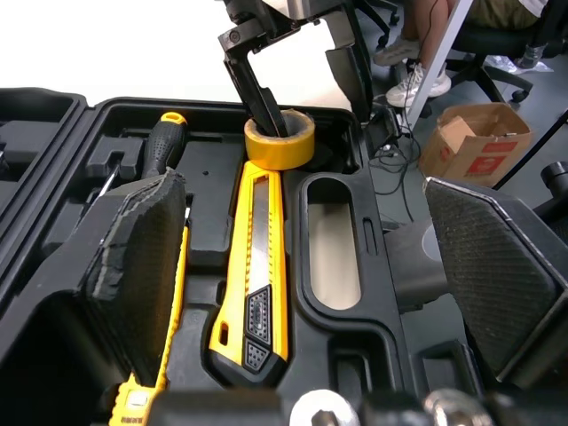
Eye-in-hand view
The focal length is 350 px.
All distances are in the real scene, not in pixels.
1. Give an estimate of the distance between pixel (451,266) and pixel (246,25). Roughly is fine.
Approximately 0.17 metres
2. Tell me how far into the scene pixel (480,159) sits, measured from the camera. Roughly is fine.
Approximately 1.05 metres
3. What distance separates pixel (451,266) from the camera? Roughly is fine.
Approximately 0.09 metres
